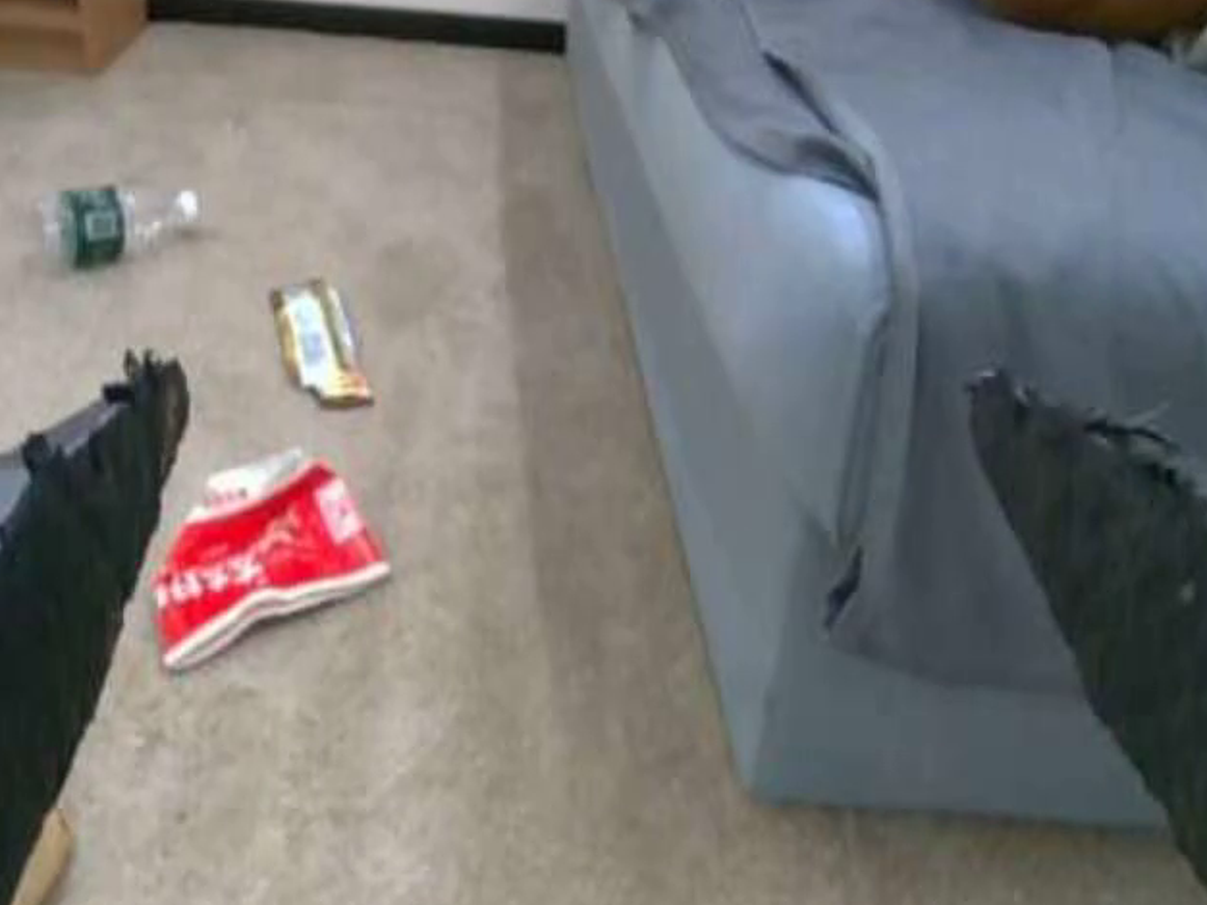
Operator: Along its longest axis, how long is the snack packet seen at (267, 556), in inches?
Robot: 6.0 inches.
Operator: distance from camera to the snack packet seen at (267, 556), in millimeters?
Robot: 682 millimeters.
